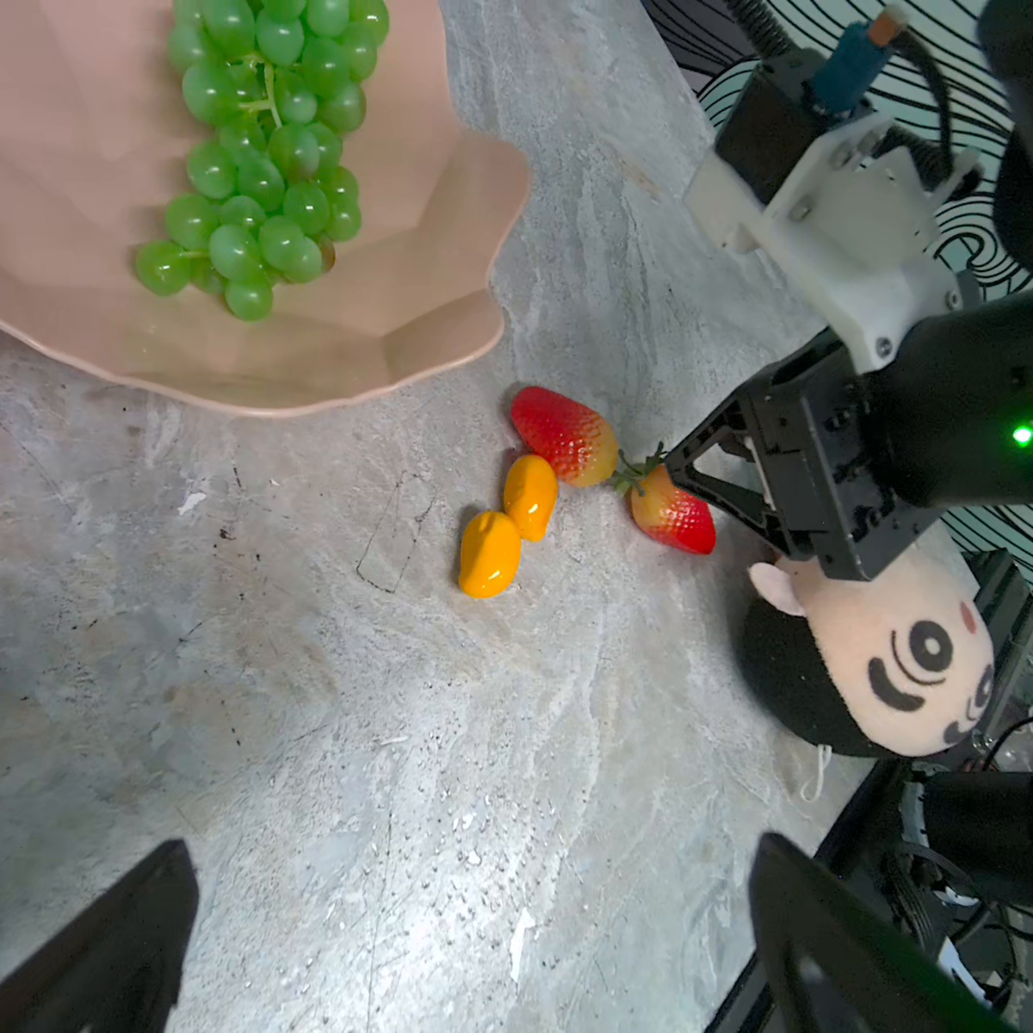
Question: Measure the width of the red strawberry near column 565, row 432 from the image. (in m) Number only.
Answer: 0.034

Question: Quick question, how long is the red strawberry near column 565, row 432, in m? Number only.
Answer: 0.060

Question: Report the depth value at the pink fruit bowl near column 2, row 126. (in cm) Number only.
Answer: 20.9

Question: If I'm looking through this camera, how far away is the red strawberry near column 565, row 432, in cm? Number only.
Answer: 28.4

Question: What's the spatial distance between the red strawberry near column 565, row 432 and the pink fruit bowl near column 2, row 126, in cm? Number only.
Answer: 24.5

